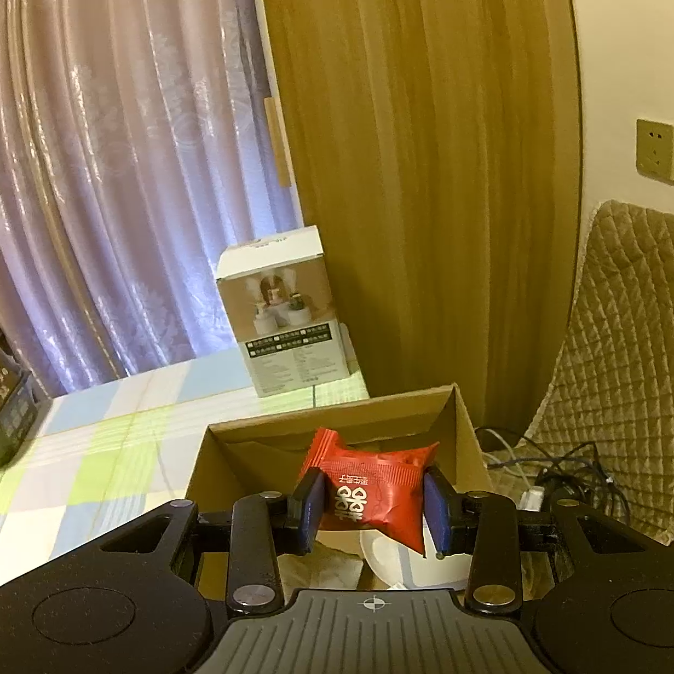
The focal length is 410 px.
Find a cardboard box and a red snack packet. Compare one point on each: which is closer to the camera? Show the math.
Cardboard box: pixel (272, 282), depth ≈ 46.5 cm
Red snack packet: pixel (375, 490), depth ≈ 13.3 cm
Comparison: 13.3 < 46.5
Answer: red snack packet
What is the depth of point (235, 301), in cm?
46.9
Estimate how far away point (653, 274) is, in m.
0.47
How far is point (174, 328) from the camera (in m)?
1.50
